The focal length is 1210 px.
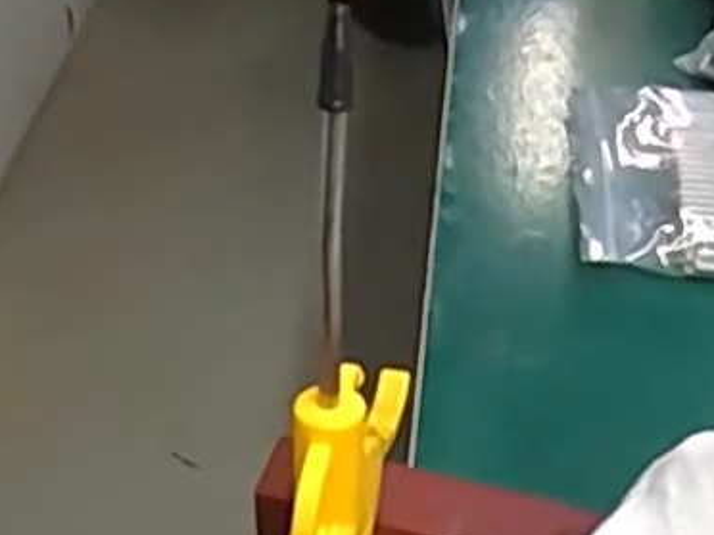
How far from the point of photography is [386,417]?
1.440ft

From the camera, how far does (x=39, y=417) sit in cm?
162.2

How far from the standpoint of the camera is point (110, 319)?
65.62 inches

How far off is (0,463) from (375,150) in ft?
2.817

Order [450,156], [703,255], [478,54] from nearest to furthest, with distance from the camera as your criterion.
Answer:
[703,255] < [450,156] < [478,54]

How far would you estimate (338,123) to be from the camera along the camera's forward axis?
293 mm

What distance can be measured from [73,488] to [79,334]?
0.206m

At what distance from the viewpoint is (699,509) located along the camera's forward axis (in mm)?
255

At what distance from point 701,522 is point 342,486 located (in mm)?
111

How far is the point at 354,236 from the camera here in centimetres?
214.4

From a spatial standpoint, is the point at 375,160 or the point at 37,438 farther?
the point at 375,160

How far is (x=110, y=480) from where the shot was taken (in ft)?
5.342

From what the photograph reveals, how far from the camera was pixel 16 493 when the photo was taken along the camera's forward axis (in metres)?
1.607

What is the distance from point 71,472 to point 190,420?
0.170 metres

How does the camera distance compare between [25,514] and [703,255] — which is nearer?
[703,255]

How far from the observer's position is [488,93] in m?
0.650

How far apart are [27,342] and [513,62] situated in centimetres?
111.5

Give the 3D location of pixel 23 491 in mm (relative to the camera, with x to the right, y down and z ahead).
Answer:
(-441, 298, 1612)

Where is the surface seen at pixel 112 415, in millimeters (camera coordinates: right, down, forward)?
(-330, 200, 1643)

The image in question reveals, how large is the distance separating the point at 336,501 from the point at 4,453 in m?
1.368

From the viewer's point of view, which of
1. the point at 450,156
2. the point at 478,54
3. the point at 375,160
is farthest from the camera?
the point at 375,160

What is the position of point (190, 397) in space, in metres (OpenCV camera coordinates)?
(-0.227, 0.179, 1.660)

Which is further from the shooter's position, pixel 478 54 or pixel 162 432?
pixel 162 432
